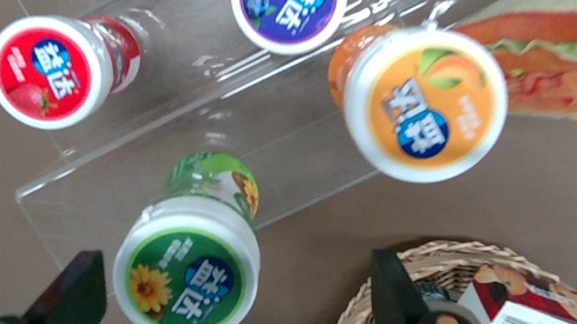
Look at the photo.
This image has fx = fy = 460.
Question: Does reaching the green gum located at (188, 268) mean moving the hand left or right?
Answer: Left

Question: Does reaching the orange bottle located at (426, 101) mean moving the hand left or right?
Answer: Right

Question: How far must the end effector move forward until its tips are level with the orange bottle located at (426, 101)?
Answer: 0.8 cm

